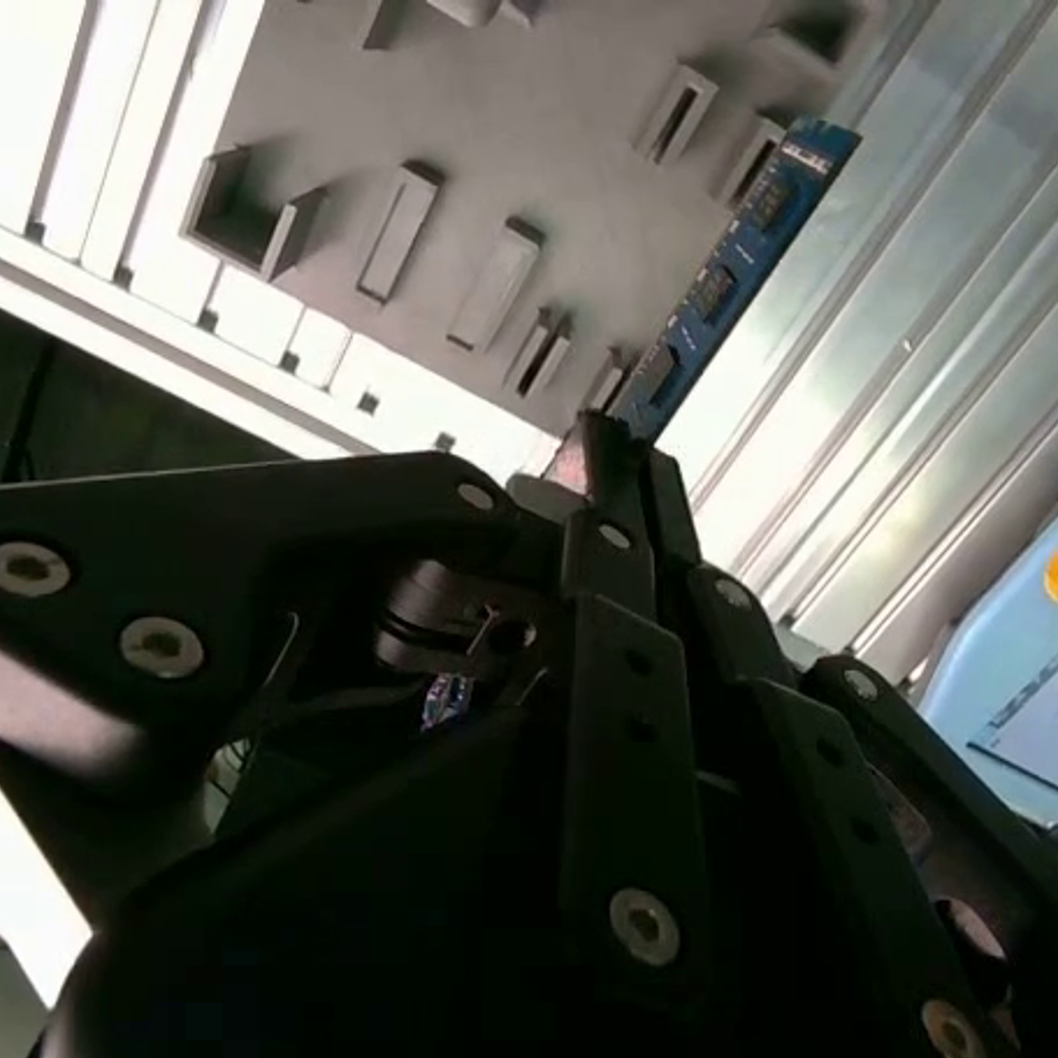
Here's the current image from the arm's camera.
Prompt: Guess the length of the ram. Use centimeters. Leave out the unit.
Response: 6.5

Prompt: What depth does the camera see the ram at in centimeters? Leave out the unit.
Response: 16.6

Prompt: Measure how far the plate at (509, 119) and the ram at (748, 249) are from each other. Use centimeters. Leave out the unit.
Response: 23.2

